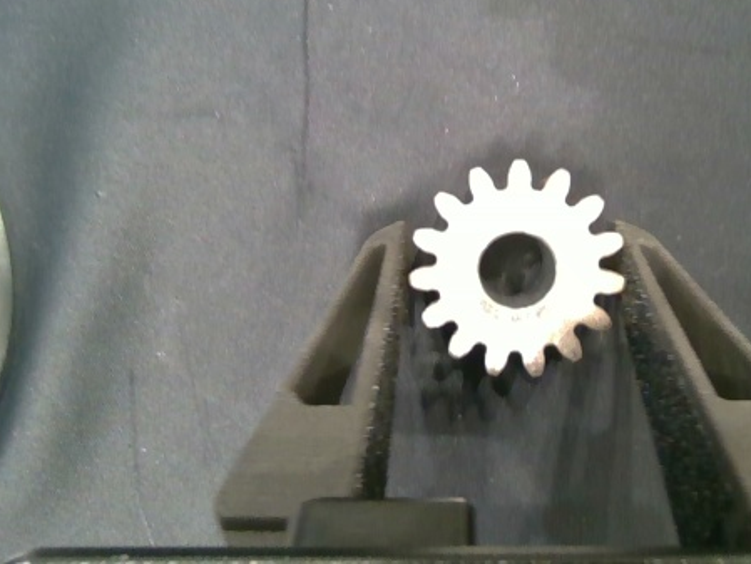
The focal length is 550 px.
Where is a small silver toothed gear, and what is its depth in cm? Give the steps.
Position in the image: (519, 228)
Endpoints: (514, 349), (521, 159)
Size in the image = √((521 − 514)² + (349 − 159)²) = 190 px
Actual size ≈ 3.6 cm
Depth = focal length × actual size ÷ size in the image = 550 × 3.6 ÷ 190 = 10.4 cm
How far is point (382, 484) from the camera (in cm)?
7.9
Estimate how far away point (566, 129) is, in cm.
12.6
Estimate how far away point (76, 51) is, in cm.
13.1
